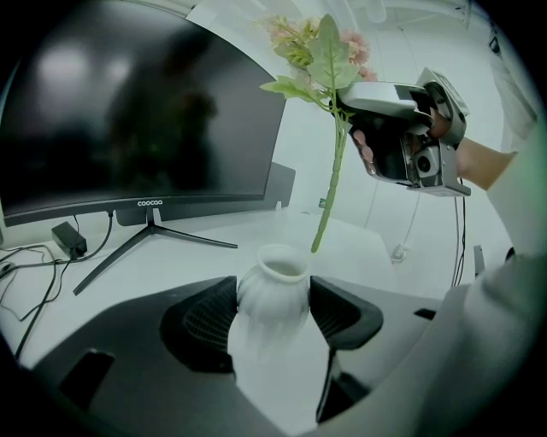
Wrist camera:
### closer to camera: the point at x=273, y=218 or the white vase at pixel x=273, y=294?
white vase at pixel x=273, y=294

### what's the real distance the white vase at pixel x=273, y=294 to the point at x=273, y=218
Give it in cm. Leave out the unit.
50.1

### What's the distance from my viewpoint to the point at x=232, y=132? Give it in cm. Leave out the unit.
24.4

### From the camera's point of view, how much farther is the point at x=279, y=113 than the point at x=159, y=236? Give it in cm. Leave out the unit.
7.6

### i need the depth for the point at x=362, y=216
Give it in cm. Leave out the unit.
79.4

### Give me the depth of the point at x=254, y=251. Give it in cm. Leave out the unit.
29.9

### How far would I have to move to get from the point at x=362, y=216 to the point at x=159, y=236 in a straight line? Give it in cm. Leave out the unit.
104.3

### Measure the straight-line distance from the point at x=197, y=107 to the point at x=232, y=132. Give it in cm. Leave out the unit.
8.8

